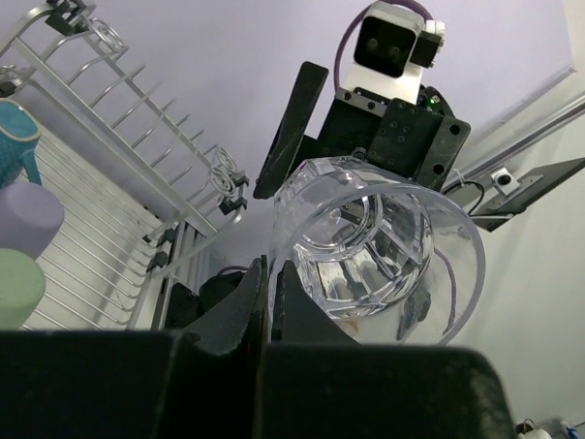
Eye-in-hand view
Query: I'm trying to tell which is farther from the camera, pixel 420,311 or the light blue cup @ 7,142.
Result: The light blue cup @ 7,142.
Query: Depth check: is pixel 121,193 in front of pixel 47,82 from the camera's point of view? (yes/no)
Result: No.
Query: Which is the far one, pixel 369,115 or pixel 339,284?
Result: Pixel 369,115.
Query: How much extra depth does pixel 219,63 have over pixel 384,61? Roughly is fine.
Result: 0.37 meters.
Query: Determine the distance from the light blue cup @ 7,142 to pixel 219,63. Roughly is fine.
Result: 0.39 meters.
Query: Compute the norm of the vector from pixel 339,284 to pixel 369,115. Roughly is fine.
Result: 0.17 meters.
